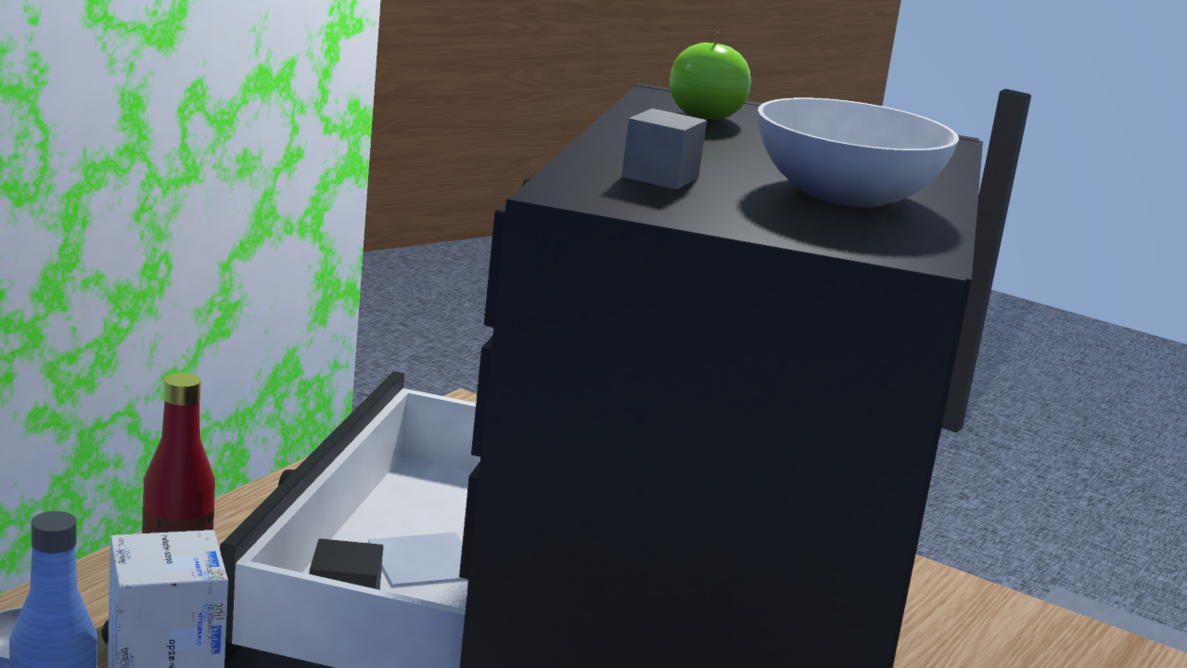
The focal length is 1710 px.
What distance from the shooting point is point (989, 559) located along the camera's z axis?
12.504 ft

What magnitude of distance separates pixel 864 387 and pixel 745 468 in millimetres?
98

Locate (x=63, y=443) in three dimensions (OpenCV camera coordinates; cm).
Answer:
(-55.2, 11.4, 177.8)

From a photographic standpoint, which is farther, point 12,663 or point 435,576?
point 435,576

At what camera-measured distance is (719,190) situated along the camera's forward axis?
1182mm

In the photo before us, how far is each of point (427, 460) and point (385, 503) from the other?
0.10 meters

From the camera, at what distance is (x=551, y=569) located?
3.875 ft

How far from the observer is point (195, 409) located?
4.700 ft

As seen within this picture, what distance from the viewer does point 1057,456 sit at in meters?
4.42

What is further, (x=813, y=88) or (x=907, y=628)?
(x=813, y=88)

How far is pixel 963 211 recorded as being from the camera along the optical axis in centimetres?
120.3

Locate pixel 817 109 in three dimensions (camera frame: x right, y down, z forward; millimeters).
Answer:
(165, -165, 1254)

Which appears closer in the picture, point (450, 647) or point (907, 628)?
point (450, 647)

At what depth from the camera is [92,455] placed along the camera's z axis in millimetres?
1819

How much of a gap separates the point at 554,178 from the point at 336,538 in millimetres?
447

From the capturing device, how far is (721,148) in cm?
129.5

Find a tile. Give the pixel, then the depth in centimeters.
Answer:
(421, 558), 143.1 centimeters

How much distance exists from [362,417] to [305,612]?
10.74 inches
